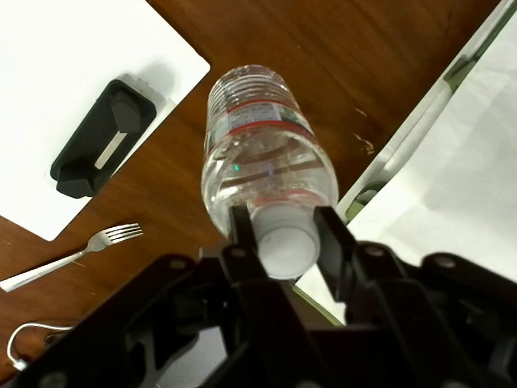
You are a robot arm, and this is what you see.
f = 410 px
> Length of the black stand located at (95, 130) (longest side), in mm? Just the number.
150
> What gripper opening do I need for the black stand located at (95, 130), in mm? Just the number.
63
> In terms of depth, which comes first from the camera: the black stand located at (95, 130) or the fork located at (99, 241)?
black stand
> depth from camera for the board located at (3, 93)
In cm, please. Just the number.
43.3
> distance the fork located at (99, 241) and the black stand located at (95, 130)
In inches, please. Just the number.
6.4
